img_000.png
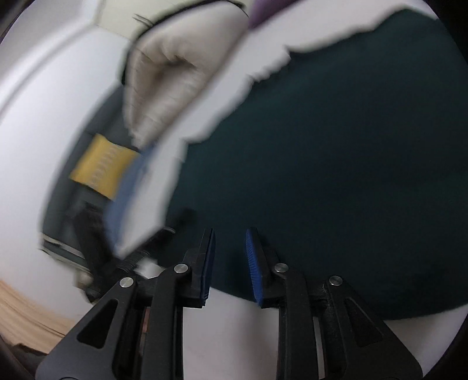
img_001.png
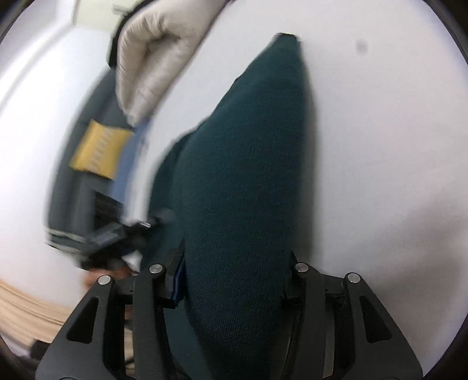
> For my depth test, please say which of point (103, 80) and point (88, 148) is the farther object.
Point (103, 80).
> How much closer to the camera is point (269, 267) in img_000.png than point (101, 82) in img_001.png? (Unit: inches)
47.9in.
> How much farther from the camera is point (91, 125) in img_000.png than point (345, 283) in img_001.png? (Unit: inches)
46.6in.
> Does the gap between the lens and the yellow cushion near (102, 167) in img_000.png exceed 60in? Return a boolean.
False
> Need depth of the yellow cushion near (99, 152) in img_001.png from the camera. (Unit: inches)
45.2in.
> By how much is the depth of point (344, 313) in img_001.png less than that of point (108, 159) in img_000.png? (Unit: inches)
43.4in.
